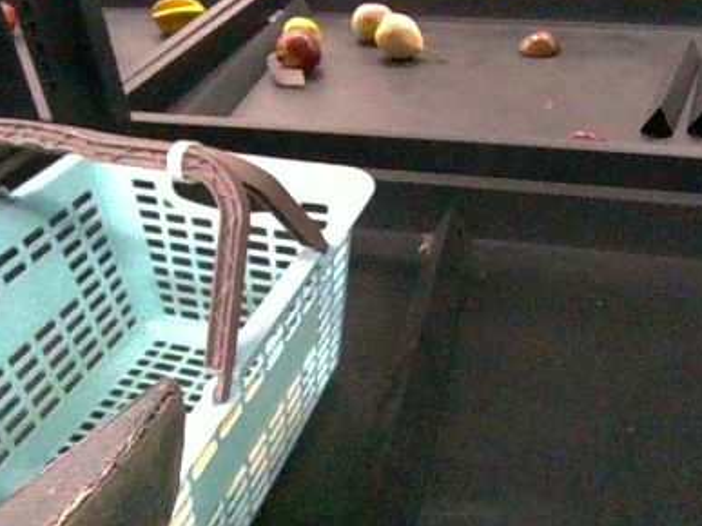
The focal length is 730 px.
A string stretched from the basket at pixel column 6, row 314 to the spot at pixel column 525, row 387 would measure 0.432 m.
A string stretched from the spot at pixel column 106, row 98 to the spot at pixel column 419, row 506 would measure 0.595 m.
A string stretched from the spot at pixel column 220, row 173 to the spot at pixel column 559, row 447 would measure 0.383 m.
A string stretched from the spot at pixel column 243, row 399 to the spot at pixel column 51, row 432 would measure 0.270 m.
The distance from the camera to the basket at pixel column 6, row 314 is 0.576 m.
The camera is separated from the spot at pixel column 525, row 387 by 0.647 m.
